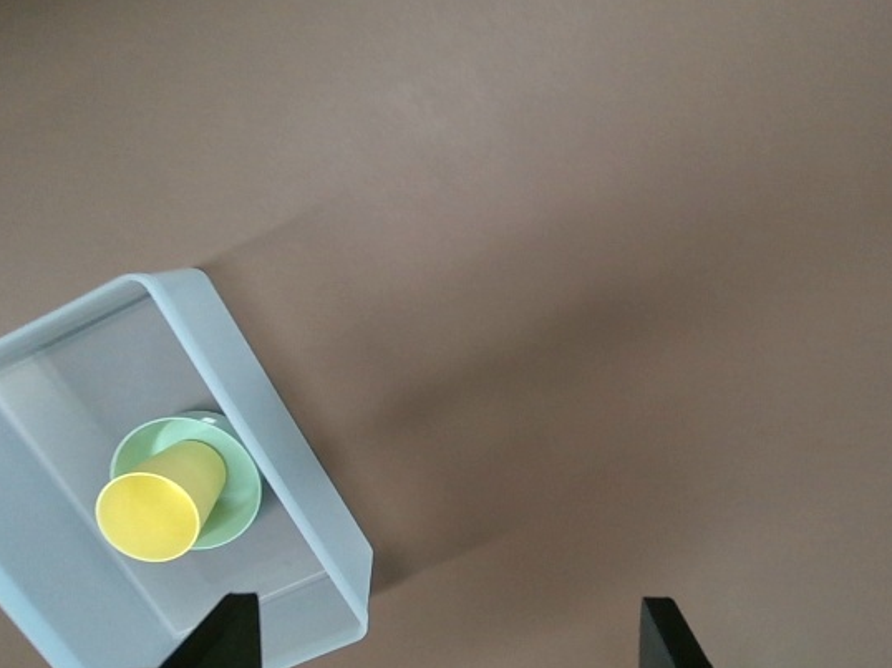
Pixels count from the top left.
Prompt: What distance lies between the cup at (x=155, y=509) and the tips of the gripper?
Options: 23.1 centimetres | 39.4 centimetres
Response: 39.4 centimetres

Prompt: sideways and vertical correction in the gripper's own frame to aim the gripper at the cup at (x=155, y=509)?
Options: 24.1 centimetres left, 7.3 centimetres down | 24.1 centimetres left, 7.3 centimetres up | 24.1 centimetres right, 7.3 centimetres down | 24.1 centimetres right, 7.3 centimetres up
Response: 24.1 centimetres left, 7.3 centimetres down

